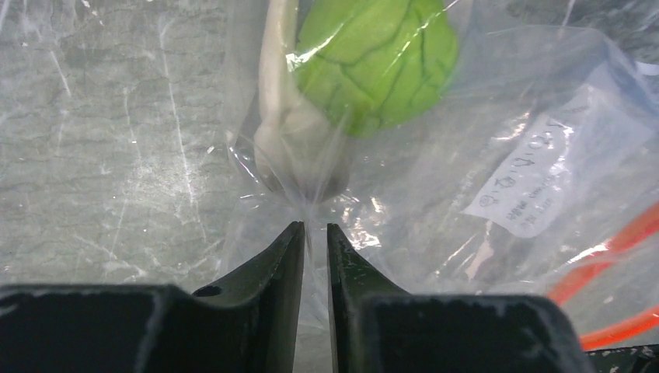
**Compute the depth of the point at (441, 32) in camera coordinates. Report lengths in centimeters. Format: JSON**
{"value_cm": 15.6}

**Quick one: depth of the point at (584, 59), in centimeters? Format: JSON**
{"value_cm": 21.0}

**Estimate how far from the lens the point at (473, 153) is. Report lengths in centimeters. Format: JSON**
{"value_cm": 22.4}

**How far is the point at (157, 149) from where the picture was taken, in centimeters? Format: JSON**
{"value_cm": 18.1}

**Along the camera's viewing axis, how much farther is the point at (458, 182) than the point at (259, 92), in centimeters? Format: JSON**
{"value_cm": 5.3}

**For this image, determine the depth of the point at (225, 65). Report lengths in centimeters. Format: JSON**
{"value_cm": 17.1}

